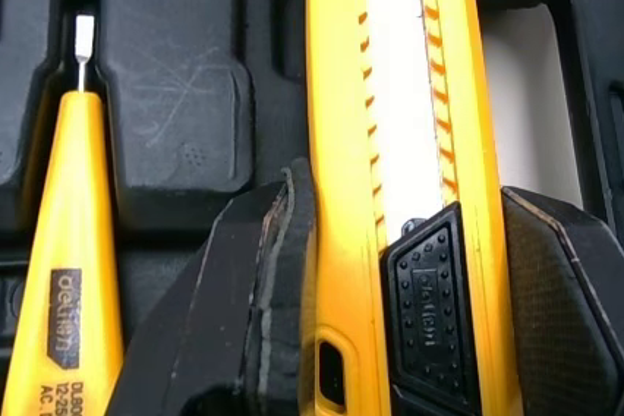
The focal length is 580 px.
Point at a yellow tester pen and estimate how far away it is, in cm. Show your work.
Position in the image: (68, 342)
Endpoints: (26, 285), (117, 302)
Span in the image = √((117 − 26)² + (302 − 285)²) = 93 px
True span ≈ 1.3 cm
Distance = focal length × true span ÷ span in the image = 580 × 1.3 ÷ 93 = 8.1 cm
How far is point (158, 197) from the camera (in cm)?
9.3
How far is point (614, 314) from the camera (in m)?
0.064
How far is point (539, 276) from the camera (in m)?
0.079
